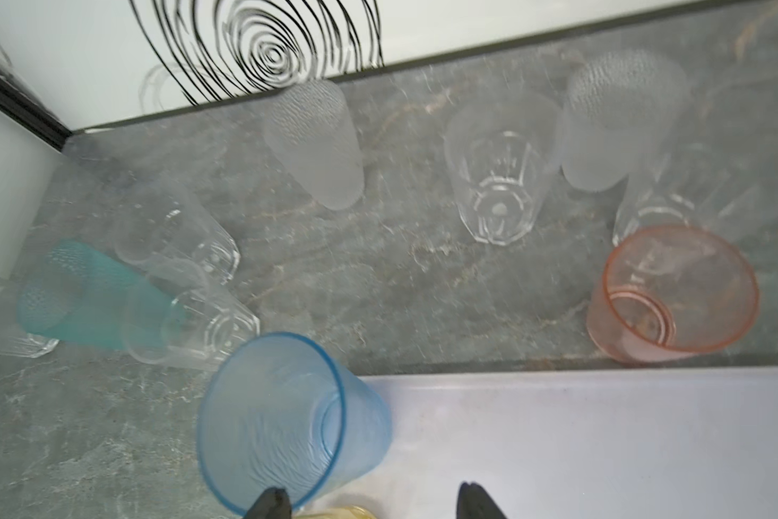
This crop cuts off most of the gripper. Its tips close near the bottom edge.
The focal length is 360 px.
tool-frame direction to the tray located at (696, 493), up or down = down
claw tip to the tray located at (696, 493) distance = 259 mm
